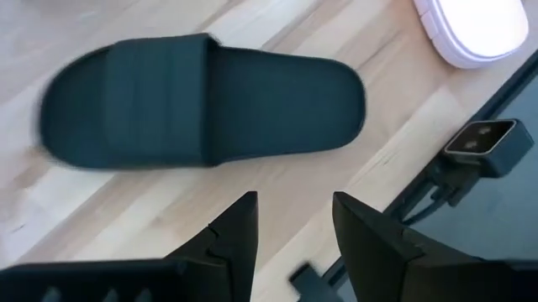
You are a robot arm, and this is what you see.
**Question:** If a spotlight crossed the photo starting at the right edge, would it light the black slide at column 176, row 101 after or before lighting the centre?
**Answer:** after

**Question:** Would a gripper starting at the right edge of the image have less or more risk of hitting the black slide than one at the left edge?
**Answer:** less

